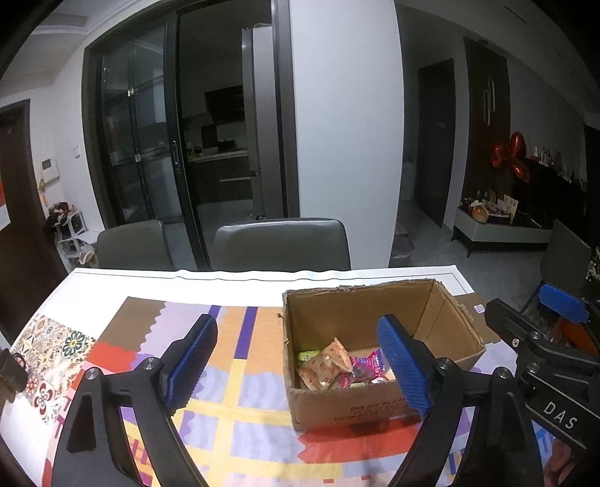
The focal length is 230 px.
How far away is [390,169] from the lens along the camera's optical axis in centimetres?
117.7

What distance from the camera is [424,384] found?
0.219 feet

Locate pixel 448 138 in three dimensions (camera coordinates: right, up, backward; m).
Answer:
(1.770, 1.362, -2.025)

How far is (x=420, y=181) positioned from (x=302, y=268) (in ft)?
10.280

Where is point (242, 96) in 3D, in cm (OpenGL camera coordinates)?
(-78.0, 224.3, -264.0)

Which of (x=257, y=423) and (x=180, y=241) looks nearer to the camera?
(x=257, y=423)

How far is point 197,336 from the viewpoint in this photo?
0.093 m

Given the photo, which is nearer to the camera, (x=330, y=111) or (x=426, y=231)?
(x=330, y=111)

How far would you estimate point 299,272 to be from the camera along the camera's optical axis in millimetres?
603

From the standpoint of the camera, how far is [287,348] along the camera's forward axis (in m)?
0.228

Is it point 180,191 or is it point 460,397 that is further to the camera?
point 180,191

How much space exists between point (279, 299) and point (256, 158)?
118.0 cm

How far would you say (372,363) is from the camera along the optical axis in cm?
33.0

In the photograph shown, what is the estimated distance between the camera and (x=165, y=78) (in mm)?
934

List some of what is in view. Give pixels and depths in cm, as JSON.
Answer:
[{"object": "cardboard box", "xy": [360, 407], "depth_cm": 21.1}]

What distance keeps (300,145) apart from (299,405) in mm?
1186

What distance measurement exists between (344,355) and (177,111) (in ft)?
4.987

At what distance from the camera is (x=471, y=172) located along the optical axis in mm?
1781
